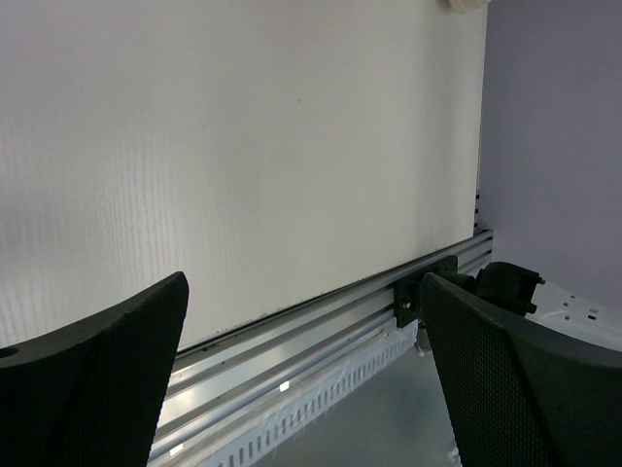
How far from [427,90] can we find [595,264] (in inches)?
19.23

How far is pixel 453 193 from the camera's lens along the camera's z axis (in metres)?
0.646

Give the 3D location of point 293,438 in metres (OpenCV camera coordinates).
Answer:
(-0.020, 0.216, 0.404)

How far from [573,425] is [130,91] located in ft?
0.889

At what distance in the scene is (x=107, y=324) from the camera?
0.309 ft

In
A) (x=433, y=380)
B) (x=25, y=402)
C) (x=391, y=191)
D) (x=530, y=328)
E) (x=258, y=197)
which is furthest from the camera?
(x=433, y=380)

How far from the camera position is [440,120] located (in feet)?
1.898

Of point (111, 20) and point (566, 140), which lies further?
point (566, 140)

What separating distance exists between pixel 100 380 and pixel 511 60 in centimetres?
87.0

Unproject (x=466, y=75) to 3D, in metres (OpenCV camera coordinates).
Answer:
(0.256, -0.266, 0.629)

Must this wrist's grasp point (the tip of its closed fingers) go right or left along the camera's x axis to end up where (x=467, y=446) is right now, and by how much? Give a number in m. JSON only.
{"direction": "right", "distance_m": 0.048}

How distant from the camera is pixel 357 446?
504 millimetres

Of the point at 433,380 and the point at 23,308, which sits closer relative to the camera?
the point at 23,308

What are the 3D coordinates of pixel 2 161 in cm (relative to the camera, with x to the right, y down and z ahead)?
(-16.4, -3.9, 20.0)

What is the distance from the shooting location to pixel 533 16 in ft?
2.308

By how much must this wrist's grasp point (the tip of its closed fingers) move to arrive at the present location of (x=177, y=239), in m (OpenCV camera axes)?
(-0.096, -0.015, 0.131)

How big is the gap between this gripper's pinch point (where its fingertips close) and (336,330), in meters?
0.307

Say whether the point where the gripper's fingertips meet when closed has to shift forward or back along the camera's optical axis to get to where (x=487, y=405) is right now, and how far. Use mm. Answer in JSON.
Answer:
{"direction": "back", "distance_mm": 53}

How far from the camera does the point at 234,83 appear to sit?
0.986ft

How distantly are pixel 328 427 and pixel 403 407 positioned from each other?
0.200m

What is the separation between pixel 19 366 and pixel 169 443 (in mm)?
273

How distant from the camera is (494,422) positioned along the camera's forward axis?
0.306 ft

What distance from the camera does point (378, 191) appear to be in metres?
0.474

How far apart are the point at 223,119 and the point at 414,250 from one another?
36.6 cm

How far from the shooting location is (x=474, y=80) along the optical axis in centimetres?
65.9

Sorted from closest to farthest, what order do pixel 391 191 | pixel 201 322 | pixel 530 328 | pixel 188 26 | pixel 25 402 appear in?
pixel 25 402
pixel 530 328
pixel 188 26
pixel 201 322
pixel 391 191

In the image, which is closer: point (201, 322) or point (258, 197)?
point (201, 322)
